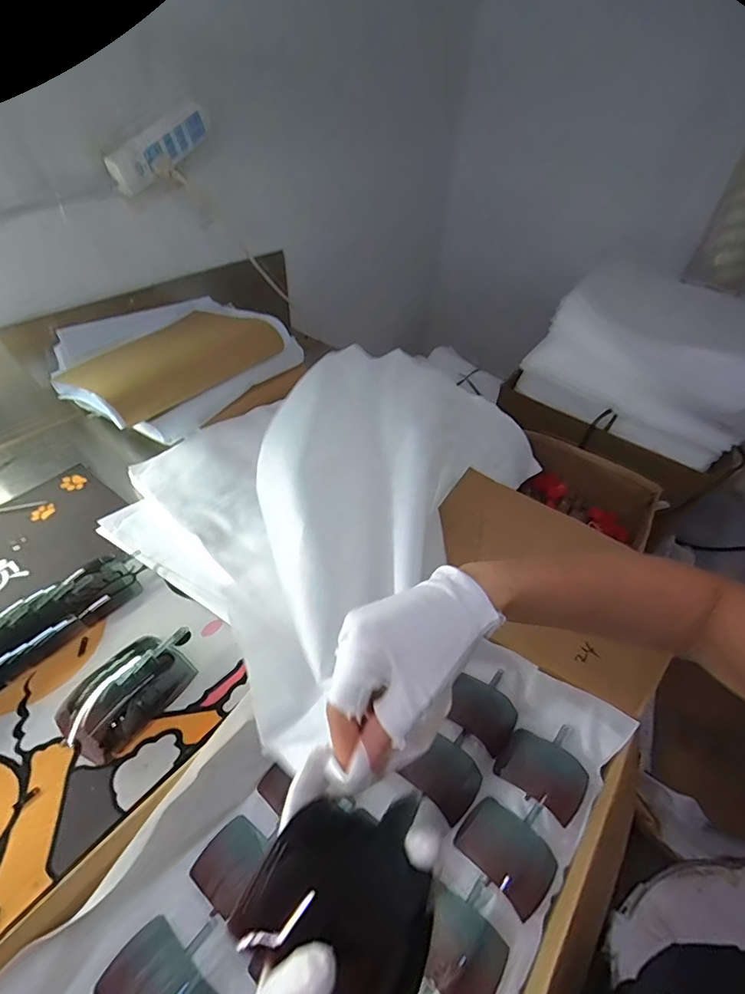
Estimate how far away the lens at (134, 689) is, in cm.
49.8
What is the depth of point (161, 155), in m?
0.747
